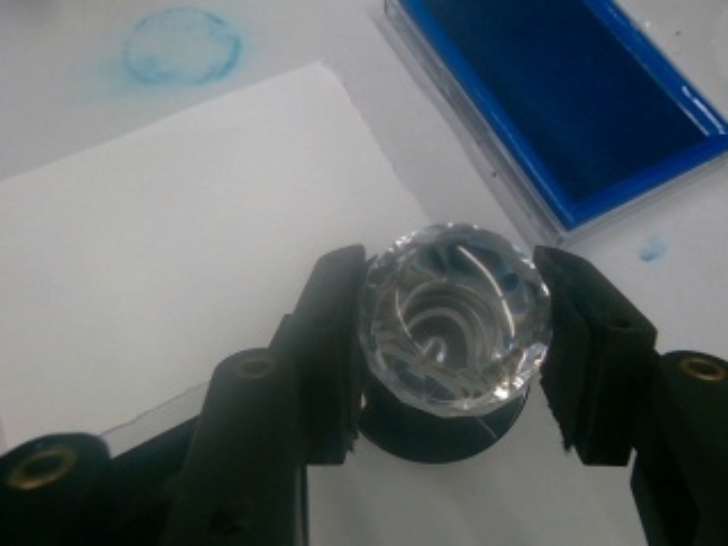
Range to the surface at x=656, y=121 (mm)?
Around 182 mm.
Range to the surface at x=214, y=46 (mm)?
Around 219 mm.
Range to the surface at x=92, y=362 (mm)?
Around 167 mm.
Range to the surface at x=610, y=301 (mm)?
Around 79 mm.
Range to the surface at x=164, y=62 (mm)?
Around 215 mm.
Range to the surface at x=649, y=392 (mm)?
Around 69 mm.
